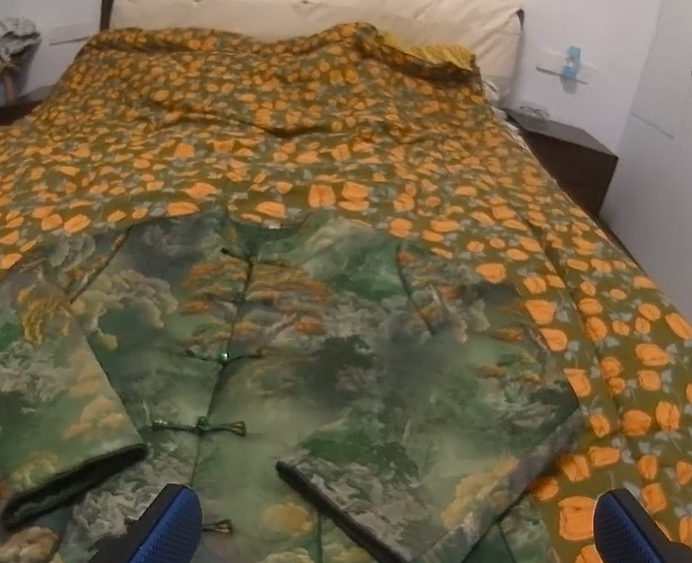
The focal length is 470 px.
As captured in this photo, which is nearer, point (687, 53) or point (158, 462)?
point (158, 462)

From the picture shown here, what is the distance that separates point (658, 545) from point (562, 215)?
0.894 meters

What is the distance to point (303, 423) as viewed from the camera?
36.5cm

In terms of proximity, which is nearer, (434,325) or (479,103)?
(434,325)

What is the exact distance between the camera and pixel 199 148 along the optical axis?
1.021 m

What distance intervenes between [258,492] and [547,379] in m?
0.261

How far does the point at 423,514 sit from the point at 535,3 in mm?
2012

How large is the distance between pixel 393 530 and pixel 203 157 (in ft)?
2.934

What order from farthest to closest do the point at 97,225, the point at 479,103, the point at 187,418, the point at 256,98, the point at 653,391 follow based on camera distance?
the point at 479,103
the point at 256,98
the point at 97,225
the point at 653,391
the point at 187,418

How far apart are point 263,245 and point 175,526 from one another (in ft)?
1.781

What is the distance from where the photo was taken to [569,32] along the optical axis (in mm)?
1651

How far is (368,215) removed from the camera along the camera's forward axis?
756 mm

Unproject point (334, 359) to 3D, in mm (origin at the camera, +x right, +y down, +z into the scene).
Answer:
(-11, 72, 435)

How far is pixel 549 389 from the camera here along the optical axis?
36.8 cm

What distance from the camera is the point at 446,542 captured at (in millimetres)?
258

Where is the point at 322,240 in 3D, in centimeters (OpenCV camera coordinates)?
(-3.2, -5.5, 62.5)

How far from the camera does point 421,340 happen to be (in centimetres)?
44.7

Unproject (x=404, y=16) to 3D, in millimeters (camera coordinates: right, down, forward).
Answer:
(186, -1004, 1549)

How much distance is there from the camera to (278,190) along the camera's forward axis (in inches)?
30.90

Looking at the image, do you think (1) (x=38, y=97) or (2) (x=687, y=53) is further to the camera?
(1) (x=38, y=97)

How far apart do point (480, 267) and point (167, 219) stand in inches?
17.57

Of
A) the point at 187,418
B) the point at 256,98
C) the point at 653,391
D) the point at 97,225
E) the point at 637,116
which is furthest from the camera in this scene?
the point at 637,116

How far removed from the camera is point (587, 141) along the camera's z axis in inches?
66.33
